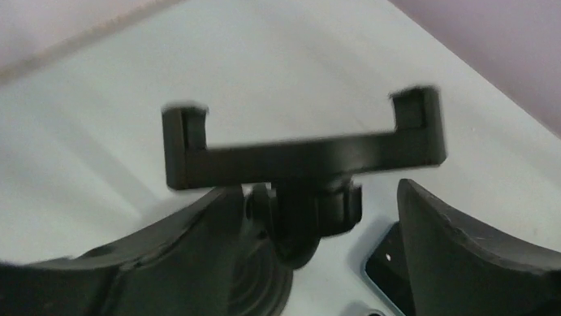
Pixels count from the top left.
Tell me whether the phone at [384, 270] is left or right of the end effector. Answer: Right, as far as I can tell.
How much reach is still needed along the approach axis to get level with the phone at [384, 270]? Answer: About 1.2 inches along the axis.
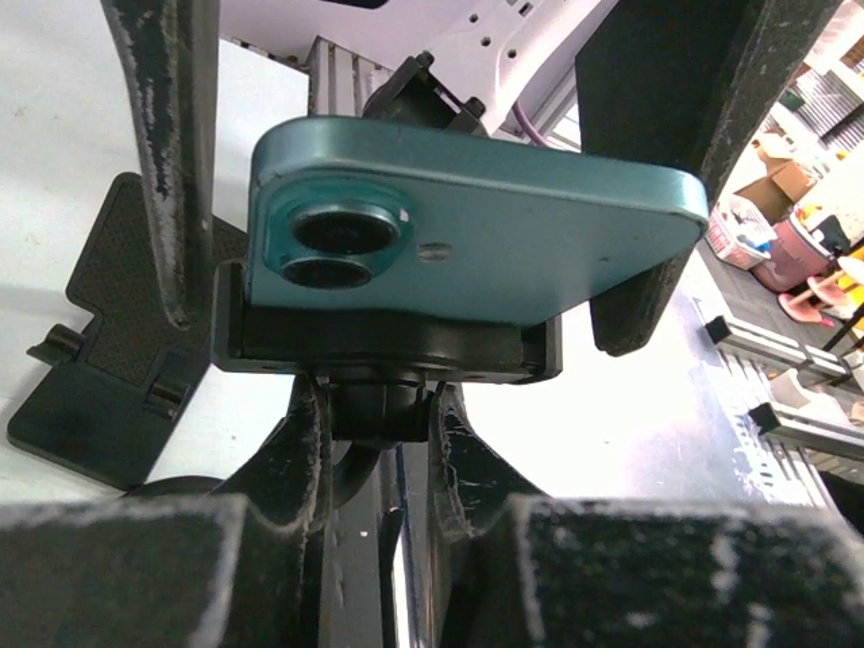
Tell me whether the phone is left or right of the end effector. Answer: Right, as far as I can tell.
